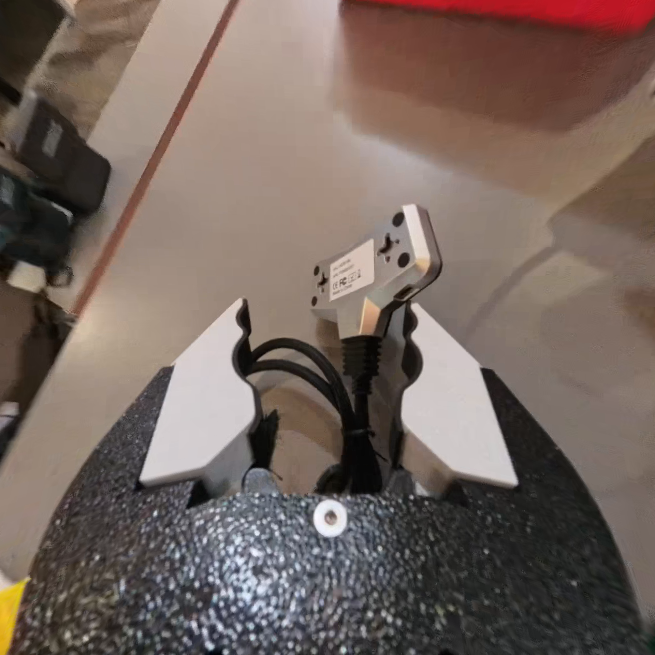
Could you estimate how far pixel 468,224 is from the camera? -> 189 millimetres
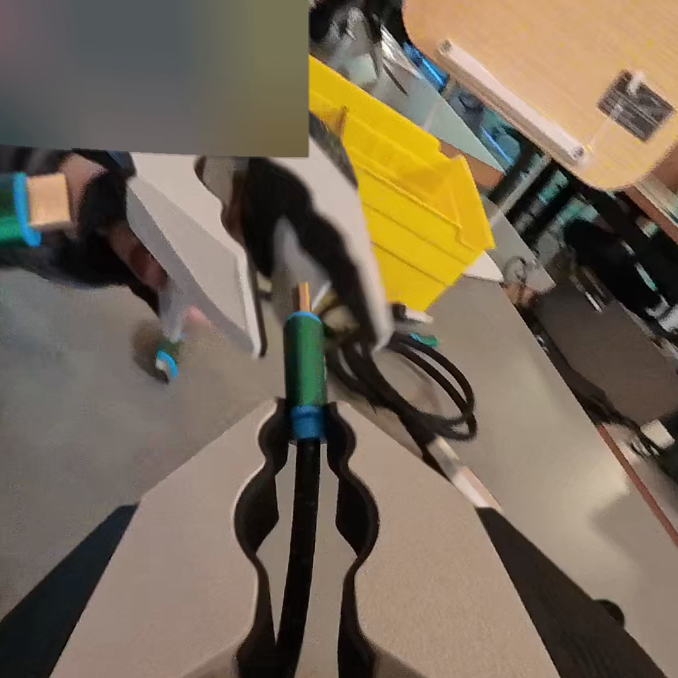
Could you estimate how far pixel 570,164 is from the camera? -> 684 millimetres
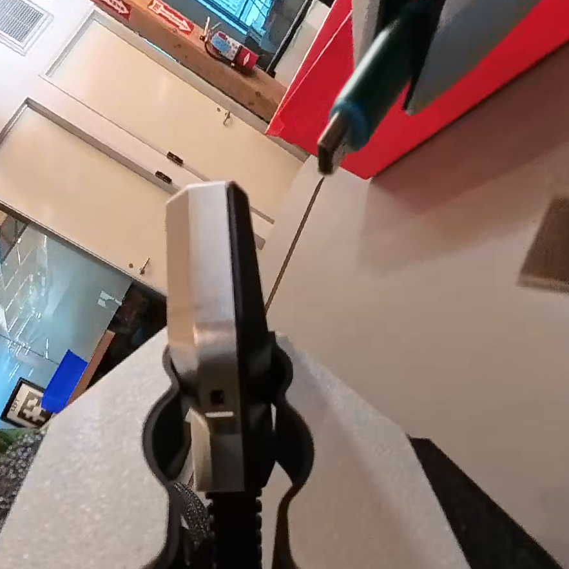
Could you estimate how far pixel 490,238 is from the camera? -> 275 millimetres
